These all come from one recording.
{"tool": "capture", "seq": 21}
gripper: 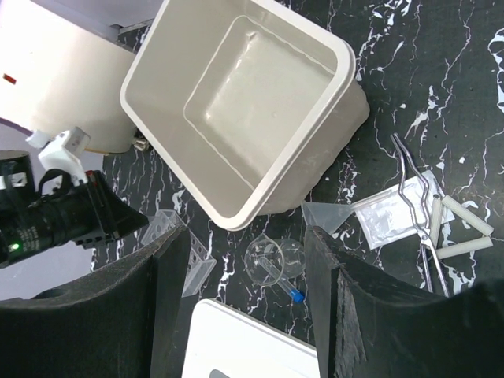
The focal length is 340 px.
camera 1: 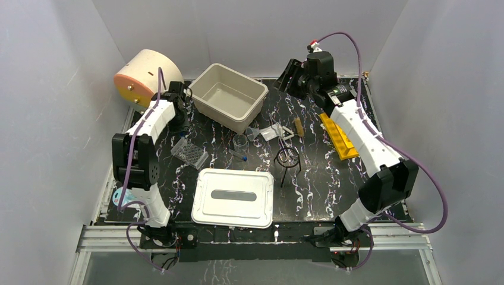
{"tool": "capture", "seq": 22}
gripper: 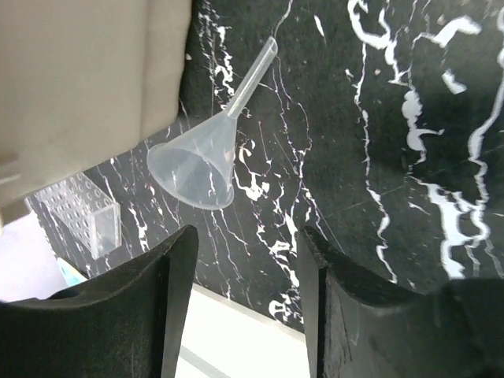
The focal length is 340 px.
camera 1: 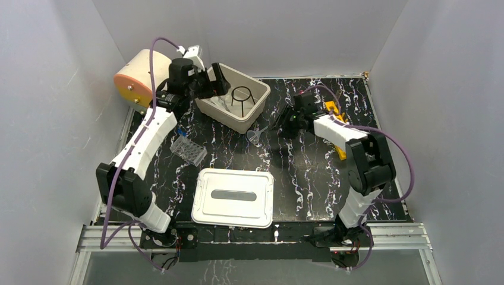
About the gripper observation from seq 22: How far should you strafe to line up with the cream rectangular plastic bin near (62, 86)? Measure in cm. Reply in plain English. That's 8.5 centimeters left.
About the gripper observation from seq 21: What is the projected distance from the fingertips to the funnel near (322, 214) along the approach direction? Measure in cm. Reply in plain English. The funnel near (322, 214) is 15.8 centimeters ahead.
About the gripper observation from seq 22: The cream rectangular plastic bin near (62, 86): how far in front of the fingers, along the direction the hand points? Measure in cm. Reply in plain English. Estimated 5.8 centimeters.
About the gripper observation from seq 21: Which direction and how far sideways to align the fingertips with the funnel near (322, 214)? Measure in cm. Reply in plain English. 8.1 centimeters right or so.
